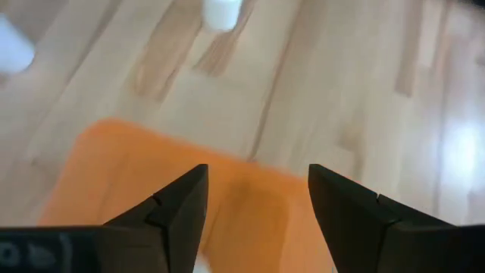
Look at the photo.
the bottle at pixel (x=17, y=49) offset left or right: 20.6 centimeters to the left.
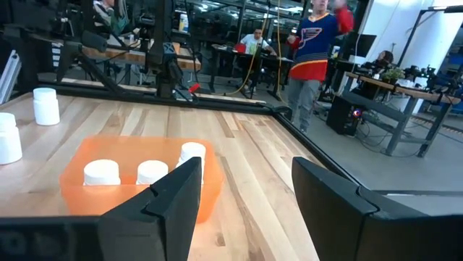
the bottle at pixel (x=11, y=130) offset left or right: 33.7 centimeters to the left.
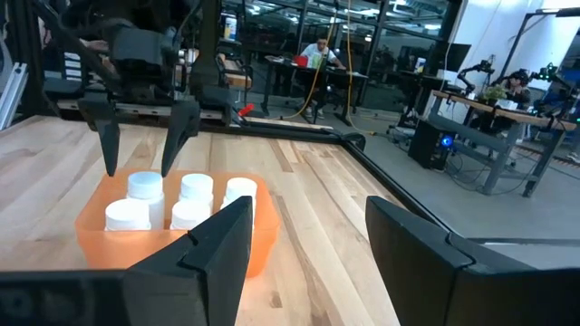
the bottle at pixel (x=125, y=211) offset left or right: 15.9 centimeters to the left.
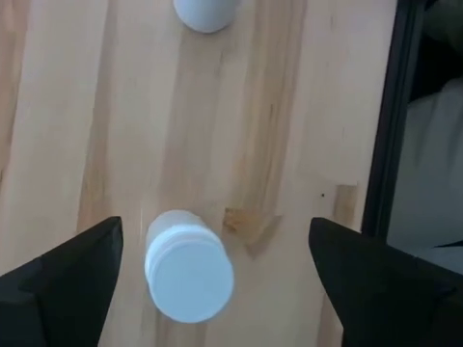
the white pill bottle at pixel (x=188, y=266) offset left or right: 1.1 centimeters to the left.
